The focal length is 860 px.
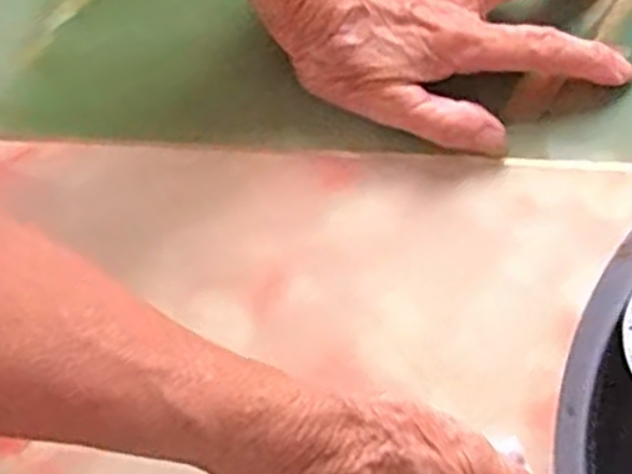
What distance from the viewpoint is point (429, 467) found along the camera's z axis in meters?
0.312

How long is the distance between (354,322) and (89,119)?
15.5 cm

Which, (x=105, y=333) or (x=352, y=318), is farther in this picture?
(x=352, y=318)

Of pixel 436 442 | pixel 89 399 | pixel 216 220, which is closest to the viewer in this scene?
pixel 89 399

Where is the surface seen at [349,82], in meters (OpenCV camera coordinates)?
(0.015, -0.064, 0.366)

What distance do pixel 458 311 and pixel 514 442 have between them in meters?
0.061

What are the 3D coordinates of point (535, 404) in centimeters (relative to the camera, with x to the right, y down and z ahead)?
(9.2, 7.1, 35.0)

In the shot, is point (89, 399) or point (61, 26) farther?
point (61, 26)

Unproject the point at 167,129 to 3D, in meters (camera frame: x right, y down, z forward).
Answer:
(-0.065, -0.049, 0.411)

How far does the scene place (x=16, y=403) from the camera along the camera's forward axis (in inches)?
10.38

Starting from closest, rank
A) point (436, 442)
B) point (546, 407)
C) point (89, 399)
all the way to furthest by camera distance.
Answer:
point (89, 399), point (436, 442), point (546, 407)

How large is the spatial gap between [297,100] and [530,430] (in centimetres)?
18.0

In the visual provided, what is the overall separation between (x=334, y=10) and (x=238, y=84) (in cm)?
6.4

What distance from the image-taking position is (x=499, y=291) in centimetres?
36.5

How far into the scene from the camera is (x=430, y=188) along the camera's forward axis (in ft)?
1.242

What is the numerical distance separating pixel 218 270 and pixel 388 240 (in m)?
0.075

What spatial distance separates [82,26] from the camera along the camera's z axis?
0.429 metres

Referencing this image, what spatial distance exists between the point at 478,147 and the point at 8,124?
8.31 inches

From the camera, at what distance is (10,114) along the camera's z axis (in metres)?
0.419

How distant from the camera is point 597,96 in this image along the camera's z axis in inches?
14.94

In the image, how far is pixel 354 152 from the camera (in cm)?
38.9

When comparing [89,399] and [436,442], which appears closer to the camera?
[89,399]

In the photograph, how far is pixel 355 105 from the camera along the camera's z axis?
1.215 feet
